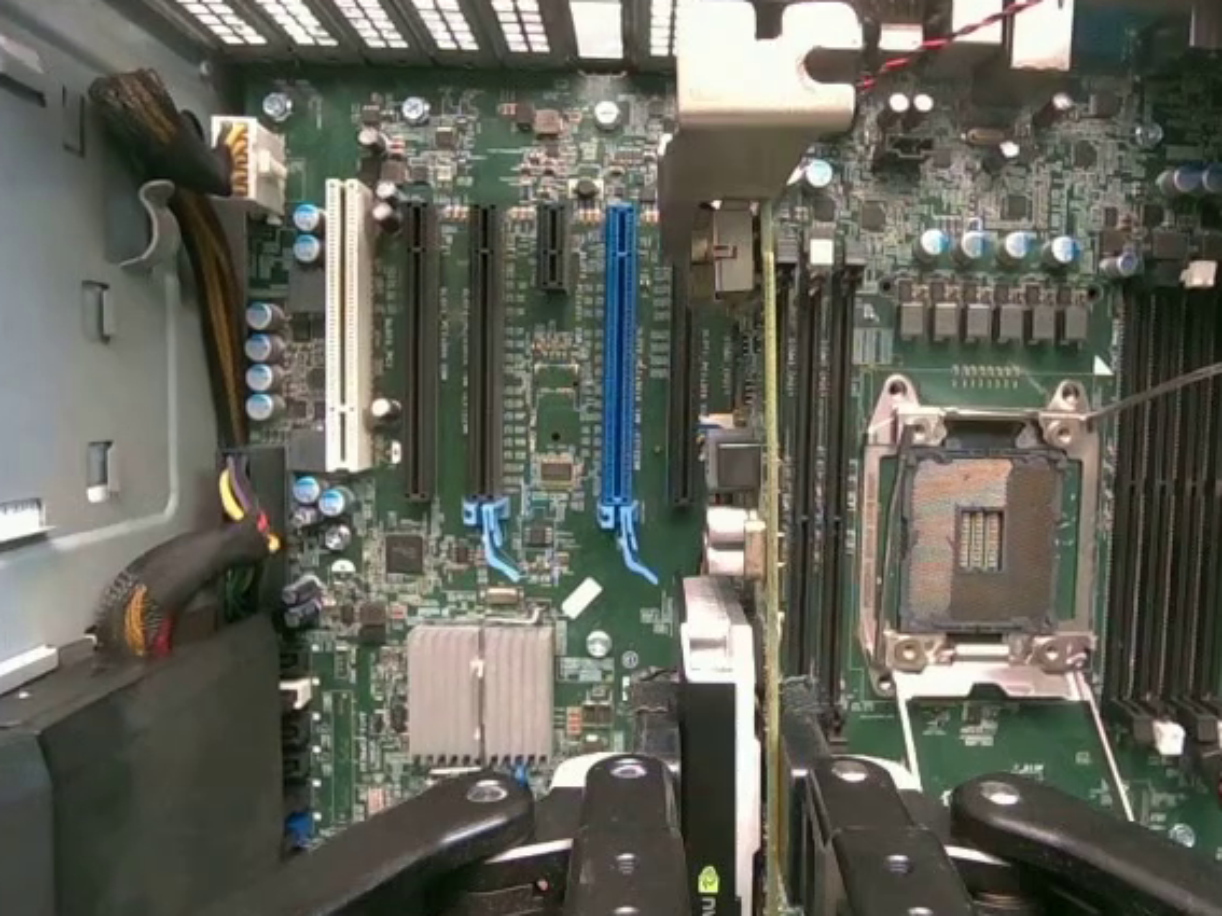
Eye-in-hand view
Question: the CPU socket located at (988, 529) how wide
Tell me briefly.
Answer: The CPU socket located at (988, 529): about 7.6 centimetres.

Question: What's the 3D distance the silver heatsink located at (481, 690) to the green motherboard located at (522, 466)? Tell me briefly.
Answer: My estimate is 7.1 centimetres.

Question: I need to know which is nearer the camera, the green motherboard located at (522, 466) or the gpu located at (731, 251). Tell me briefly.
Answer: The gpu is closer to the camera.

